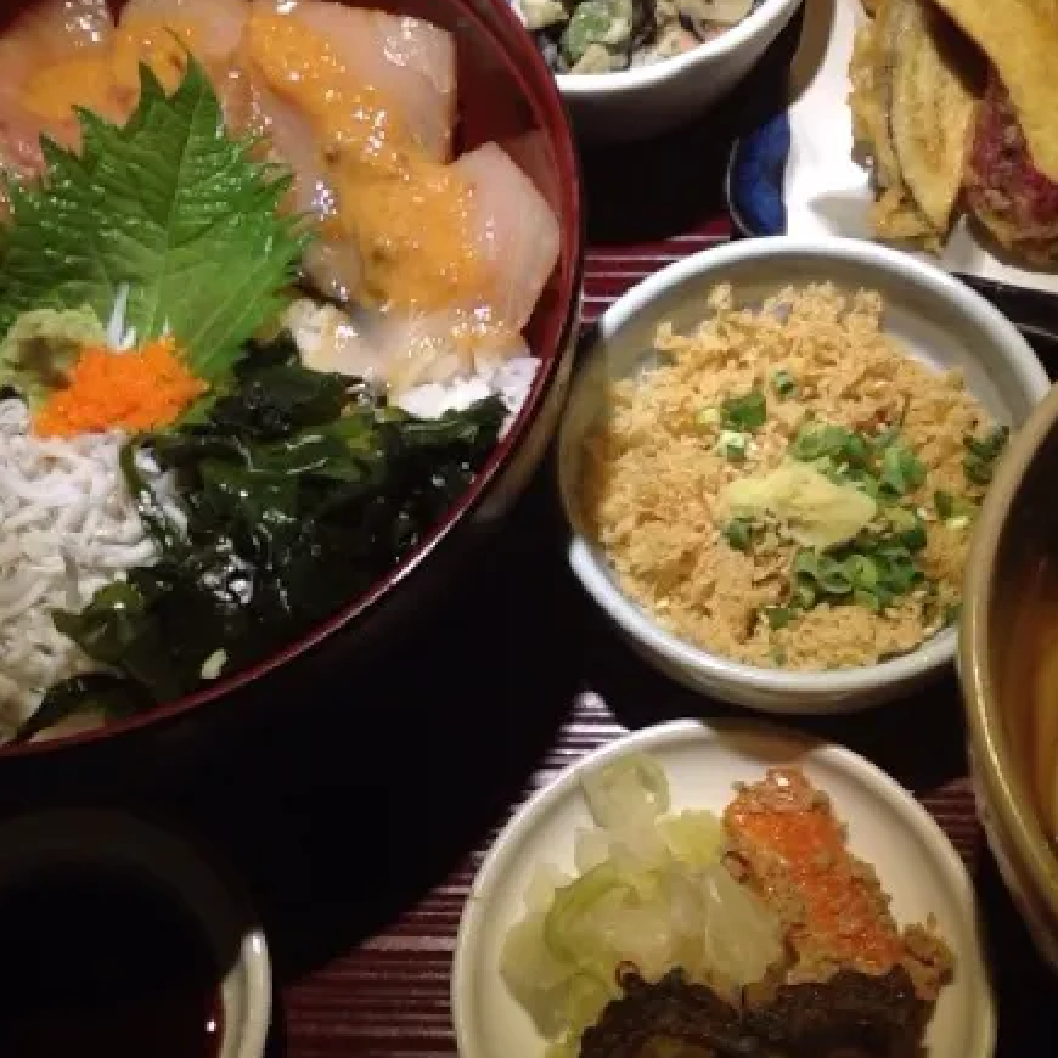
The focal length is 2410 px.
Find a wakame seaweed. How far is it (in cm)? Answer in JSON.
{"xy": [266, 524], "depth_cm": 38.3}
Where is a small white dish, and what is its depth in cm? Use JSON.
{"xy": [757, 276], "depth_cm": 44.8}
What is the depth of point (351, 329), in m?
0.42
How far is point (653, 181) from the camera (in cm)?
47.1
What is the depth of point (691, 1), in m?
0.48
